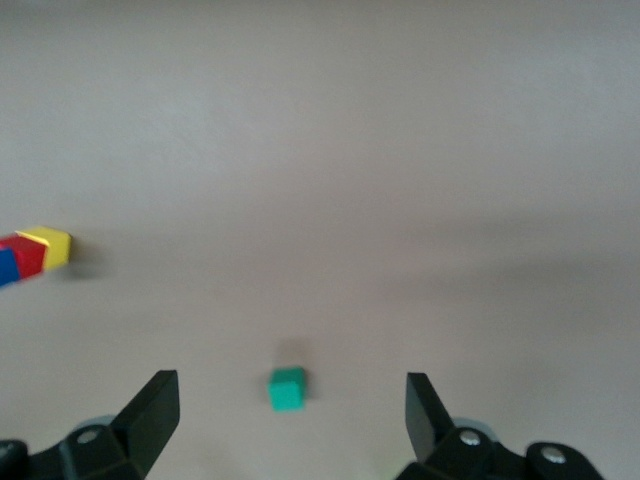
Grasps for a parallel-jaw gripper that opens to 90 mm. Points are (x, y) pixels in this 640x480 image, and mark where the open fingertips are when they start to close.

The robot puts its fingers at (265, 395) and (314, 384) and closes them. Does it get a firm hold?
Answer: Yes

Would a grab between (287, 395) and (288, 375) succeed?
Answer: No

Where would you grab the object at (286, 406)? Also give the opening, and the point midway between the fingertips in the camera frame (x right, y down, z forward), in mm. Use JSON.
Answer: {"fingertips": [[262, 384], [313, 385]], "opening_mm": 84, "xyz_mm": [-56, 234, 629]}

